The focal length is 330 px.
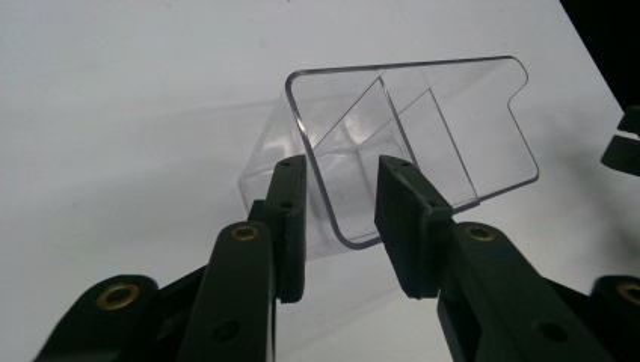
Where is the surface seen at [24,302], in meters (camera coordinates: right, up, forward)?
(-0.130, -0.053, 0.143)

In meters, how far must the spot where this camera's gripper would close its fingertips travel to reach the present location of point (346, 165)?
0.121

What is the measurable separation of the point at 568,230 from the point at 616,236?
72mm

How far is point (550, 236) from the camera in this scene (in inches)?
11.18

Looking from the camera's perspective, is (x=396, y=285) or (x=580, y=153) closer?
(x=396, y=285)

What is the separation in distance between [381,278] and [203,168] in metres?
0.130

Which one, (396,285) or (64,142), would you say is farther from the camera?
(396,285)

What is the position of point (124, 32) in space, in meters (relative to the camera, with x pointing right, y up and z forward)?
(-0.119, 0.090, 0.197)

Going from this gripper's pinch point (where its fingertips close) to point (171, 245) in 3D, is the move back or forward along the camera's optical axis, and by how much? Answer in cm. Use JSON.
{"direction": "forward", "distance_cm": 6.0}

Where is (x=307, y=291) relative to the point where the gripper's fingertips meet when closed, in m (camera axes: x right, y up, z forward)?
(-0.017, -0.062, 0.078)

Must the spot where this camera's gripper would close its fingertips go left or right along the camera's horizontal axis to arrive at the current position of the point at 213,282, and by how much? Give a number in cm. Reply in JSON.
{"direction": "left", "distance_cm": 2.9}

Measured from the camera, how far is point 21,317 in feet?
0.464

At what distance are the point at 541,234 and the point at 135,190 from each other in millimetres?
311

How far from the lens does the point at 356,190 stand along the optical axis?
0.227 m

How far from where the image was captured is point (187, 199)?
182 millimetres

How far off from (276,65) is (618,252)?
36.2 centimetres

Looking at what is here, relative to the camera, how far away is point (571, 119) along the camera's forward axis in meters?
0.350

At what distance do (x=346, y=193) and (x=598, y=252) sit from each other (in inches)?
10.26

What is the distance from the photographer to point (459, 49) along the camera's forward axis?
0.313 metres

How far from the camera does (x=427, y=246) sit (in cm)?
7.9

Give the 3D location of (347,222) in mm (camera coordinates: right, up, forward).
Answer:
(18, -27, 217)

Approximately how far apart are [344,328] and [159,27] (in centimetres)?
21.8

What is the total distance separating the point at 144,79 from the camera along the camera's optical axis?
19.3 cm

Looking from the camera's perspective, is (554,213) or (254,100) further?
(554,213)

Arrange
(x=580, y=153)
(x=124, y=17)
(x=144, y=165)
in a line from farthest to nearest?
(x=580, y=153) > (x=124, y=17) > (x=144, y=165)

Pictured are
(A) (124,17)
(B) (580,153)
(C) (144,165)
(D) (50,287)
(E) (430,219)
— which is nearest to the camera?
(E) (430,219)

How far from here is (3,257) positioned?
14.6cm
